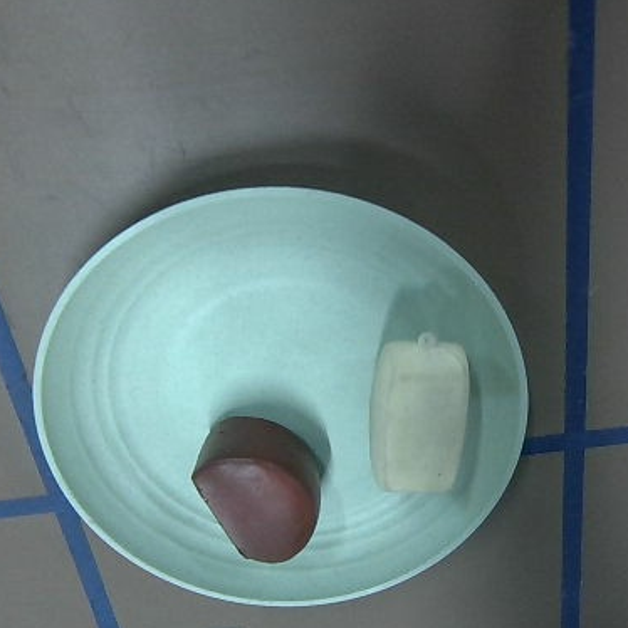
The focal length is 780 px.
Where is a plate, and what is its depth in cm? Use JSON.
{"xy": [256, 303], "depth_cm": 31.7}
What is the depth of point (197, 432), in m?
0.34
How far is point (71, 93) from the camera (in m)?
0.28
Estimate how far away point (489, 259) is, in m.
0.32
